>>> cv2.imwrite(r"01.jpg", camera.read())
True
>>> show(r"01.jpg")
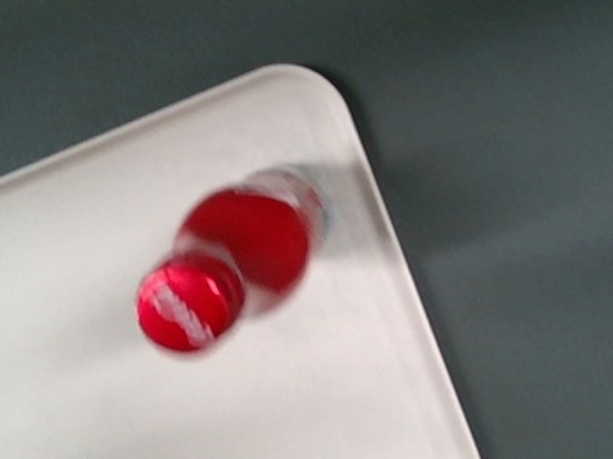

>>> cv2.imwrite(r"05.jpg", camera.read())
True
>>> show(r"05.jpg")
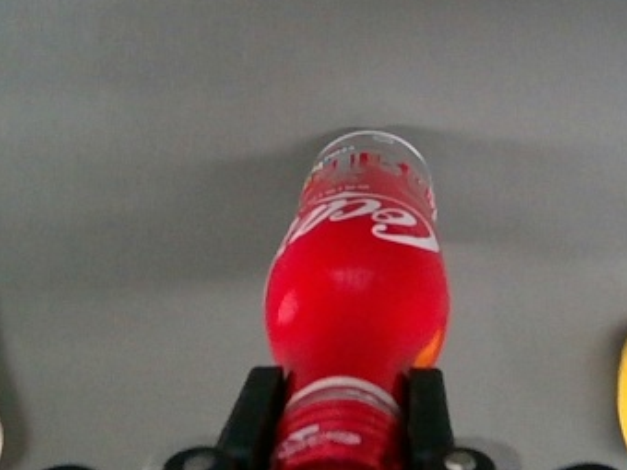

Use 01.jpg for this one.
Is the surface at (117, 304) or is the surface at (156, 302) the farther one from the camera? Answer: The surface at (117, 304).
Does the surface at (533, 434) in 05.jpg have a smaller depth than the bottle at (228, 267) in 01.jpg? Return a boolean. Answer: False
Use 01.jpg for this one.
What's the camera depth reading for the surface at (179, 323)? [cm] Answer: 19.5 centimeters.
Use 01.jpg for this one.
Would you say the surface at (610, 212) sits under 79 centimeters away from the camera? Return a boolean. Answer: True
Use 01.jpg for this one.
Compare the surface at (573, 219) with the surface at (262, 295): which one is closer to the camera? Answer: The surface at (262, 295).
